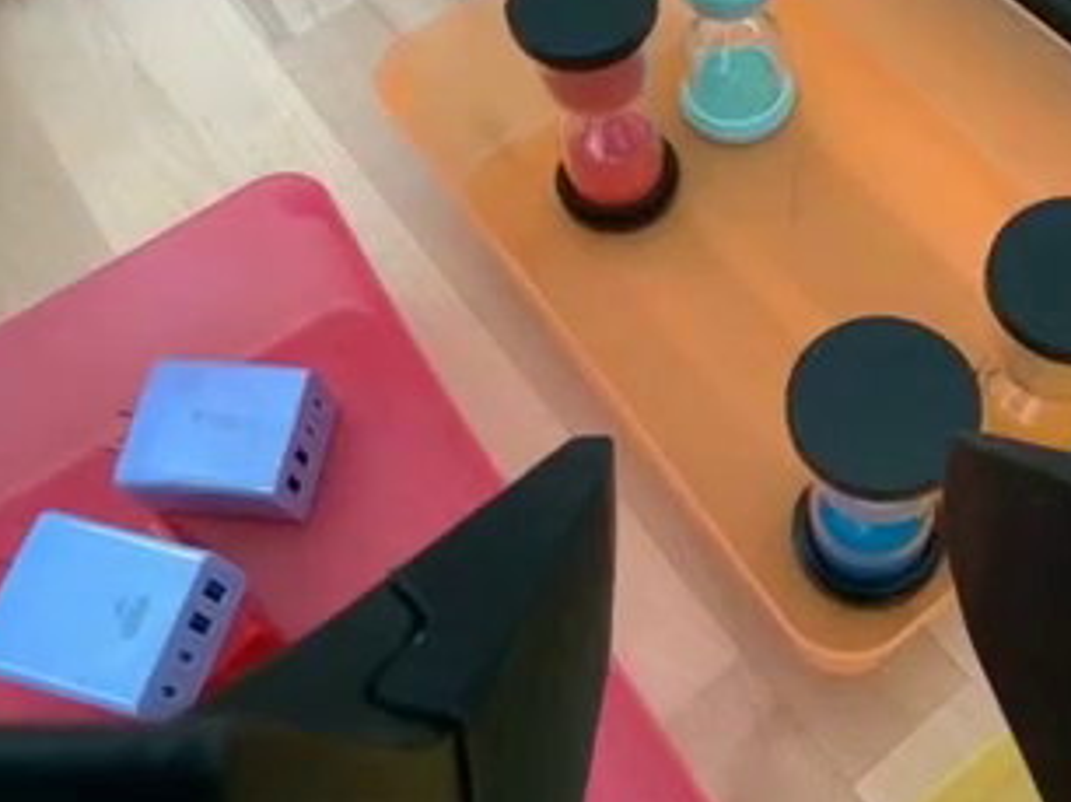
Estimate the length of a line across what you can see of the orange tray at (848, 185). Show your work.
Actual size ≈ 21.4 cm
Opposite edges: (593, 389), (1045, 29)
Size in the image = √((1045 - 593)² + (389 - 29)²) = 578 px
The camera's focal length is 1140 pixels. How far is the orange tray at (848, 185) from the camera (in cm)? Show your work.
Distance from the camera = focal length × actual size / size in the image = 1140 × 21.4 / 578 = 42.2 cm
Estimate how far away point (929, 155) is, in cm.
42.6
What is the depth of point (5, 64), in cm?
49.5
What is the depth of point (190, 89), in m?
0.478
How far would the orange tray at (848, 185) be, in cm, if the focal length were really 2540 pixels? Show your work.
Distance from the camera = focal length × actual size / size in the image = 2540 × 21.4 / 578 = 94.0 cm
